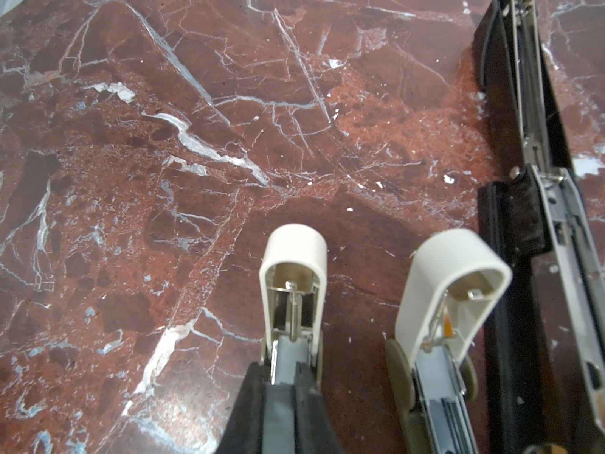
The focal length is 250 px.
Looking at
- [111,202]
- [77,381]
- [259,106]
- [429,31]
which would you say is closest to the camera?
[77,381]

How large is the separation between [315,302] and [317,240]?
27 mm

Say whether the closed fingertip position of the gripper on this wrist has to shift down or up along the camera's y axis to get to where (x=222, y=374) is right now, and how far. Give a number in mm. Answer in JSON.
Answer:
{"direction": "down", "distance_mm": 22}

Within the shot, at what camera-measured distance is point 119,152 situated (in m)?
0.18

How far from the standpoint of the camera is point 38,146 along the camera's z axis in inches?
7.38

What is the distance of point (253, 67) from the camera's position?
21.4cm

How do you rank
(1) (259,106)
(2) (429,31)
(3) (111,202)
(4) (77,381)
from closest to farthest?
1. (4) (77,381)
2. (3) (111,202)
3. (1) (259,106)
4. (2) (429,31)

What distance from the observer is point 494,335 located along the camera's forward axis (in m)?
0.13

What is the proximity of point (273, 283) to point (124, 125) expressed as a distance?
195 millimetres

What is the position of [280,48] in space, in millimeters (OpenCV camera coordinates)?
(-21, -145, 222)

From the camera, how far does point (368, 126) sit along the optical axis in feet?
0.62

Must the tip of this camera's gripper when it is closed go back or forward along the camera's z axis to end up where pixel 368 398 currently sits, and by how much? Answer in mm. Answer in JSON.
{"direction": "forward", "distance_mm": 34}

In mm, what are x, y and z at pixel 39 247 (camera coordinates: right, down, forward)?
(-180, 13, 156)

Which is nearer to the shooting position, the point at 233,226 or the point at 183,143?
the point at 233,226

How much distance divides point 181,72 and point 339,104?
141 mm

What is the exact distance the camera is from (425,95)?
7.81 inches

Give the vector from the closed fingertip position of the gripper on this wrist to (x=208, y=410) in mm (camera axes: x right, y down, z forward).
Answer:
(-37, 36, 31)

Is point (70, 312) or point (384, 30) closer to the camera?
point (70, 312)

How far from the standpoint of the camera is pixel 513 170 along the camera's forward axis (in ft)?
0.48

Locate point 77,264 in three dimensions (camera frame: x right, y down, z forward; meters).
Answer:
(-0.147, 0.023, 0.151)

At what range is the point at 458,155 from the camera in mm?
179

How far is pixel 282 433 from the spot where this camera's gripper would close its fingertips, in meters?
0.03

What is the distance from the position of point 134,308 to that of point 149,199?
0.07m

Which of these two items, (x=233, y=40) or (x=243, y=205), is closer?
(x=243, y=205)

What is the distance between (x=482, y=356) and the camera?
13.5 centimetres

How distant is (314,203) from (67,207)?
177 mm
